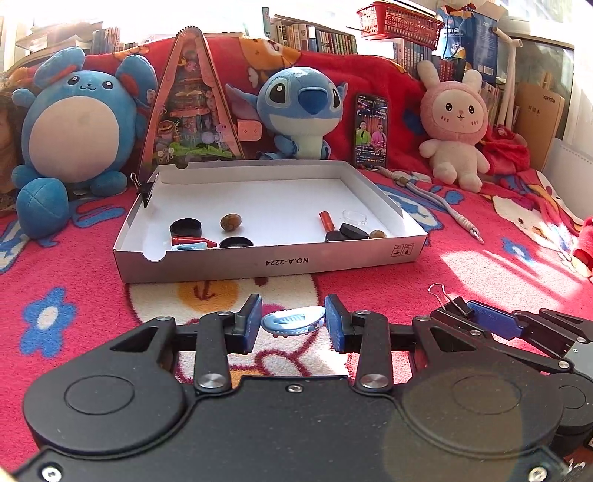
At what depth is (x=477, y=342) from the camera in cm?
7.2

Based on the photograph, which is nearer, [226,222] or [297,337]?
[297,337]

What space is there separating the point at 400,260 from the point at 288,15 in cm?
53.8

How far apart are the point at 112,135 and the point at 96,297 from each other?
24.1 cm

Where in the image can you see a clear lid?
(354,215)

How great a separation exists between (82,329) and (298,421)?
7.84 inches

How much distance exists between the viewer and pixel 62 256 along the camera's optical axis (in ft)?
0.697

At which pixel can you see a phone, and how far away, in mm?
[371,130], 527 mm

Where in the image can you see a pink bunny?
(456, 128)

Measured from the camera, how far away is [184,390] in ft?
0.176

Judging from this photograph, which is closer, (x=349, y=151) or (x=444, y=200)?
(x=444, y=200)

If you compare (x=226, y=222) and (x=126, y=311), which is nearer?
(x=126, y=311)

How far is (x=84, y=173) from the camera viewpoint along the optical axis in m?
0.304

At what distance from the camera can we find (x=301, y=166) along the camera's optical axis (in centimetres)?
42.2

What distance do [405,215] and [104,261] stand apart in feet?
1.065

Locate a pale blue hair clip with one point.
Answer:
[293,321]

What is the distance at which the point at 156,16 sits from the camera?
469 mm

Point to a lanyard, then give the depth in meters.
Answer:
(437,202), 0.414 meters

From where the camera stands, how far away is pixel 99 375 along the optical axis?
51 millimetres

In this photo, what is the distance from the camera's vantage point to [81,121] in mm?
264

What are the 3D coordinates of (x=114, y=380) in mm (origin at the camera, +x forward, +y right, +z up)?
(51, -45, -36)

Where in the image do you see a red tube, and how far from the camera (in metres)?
(326, 221), 0.314 metres

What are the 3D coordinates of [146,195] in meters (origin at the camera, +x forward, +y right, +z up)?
(0.283, -0.169, 0.043)
